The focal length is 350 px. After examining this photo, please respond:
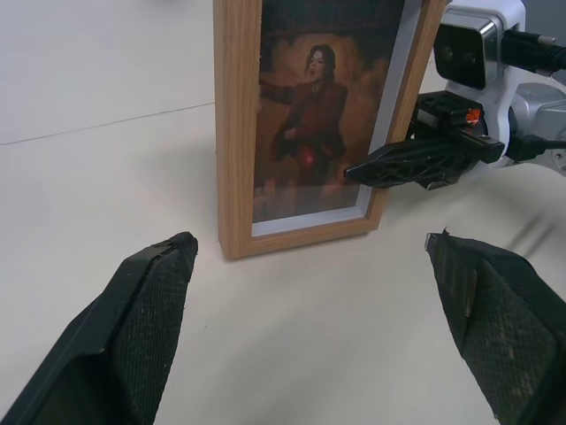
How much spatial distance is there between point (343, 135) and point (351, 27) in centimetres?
5.8

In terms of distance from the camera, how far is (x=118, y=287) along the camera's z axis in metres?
0.068

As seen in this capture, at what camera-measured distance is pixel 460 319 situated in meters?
0.083

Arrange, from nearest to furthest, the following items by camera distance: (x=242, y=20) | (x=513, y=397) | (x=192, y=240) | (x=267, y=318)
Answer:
(x=513, y=397) → (x=192, y=240) → (x=242, y=20) → (x=267, y=318)

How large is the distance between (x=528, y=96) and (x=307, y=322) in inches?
8.67

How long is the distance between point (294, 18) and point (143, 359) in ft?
0.493

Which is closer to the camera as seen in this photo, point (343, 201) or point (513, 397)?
point (513, 397)

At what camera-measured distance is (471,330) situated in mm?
78

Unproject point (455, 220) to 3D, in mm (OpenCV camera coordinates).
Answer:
(141, 6, 284)

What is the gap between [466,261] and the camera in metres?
0.080

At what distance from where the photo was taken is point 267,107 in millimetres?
177

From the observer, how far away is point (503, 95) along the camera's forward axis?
0.208 metres

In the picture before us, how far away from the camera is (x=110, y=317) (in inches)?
2.41

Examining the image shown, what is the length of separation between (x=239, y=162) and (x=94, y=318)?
5.10 inches

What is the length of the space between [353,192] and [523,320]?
0.586 ft

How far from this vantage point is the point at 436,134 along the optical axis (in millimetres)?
226

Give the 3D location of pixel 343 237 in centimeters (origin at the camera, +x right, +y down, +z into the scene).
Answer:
(4.3, 1.7, 25.1)

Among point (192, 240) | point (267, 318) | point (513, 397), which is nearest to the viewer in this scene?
point (513, 397)

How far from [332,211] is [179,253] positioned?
0.162 meters

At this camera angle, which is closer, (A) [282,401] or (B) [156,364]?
(B) [156,364]

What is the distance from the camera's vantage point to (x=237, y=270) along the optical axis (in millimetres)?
218

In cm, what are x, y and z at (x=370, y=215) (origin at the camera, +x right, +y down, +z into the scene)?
(6.0, 0.1, 24.2)
